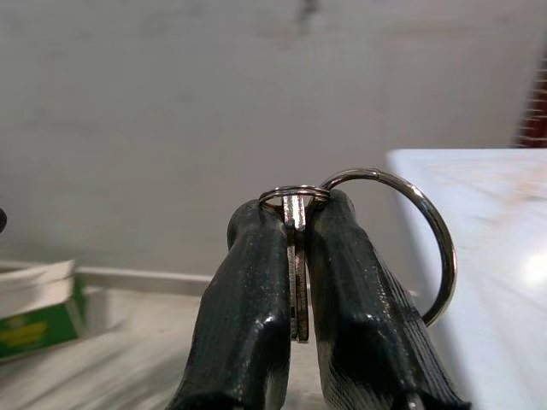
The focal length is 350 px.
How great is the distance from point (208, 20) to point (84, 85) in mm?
345

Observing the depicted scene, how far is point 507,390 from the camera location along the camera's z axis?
0.552ft

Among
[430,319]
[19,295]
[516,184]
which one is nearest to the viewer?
[430,319]

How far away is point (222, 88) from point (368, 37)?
0.35 m

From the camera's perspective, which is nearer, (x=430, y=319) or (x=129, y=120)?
(x=430, y=319)

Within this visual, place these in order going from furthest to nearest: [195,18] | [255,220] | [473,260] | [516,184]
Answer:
[195,18]
[516,184]
[473,260]
[255,220]

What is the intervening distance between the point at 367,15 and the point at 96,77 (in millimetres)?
644

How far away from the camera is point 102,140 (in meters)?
0.90

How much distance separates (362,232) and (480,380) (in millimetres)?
154

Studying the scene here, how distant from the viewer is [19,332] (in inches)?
36.18

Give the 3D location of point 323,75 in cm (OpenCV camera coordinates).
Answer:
(11.9, -27.7, 78.9)

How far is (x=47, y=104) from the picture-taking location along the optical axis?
871 mm

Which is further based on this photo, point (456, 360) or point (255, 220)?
point (456, 360)

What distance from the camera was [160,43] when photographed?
2.593ft

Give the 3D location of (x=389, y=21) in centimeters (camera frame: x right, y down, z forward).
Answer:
(26.0, -38.6, 76.0)

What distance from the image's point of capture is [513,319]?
0.669 feet

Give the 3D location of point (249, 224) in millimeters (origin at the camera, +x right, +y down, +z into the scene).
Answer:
(-5, 6, 83)

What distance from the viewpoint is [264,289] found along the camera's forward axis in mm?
60

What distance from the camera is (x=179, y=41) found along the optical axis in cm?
78.6

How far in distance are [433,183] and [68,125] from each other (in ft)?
2.90

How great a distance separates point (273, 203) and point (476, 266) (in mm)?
211

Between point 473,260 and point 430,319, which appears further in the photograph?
point 473,260

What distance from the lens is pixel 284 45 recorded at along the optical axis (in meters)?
0.77
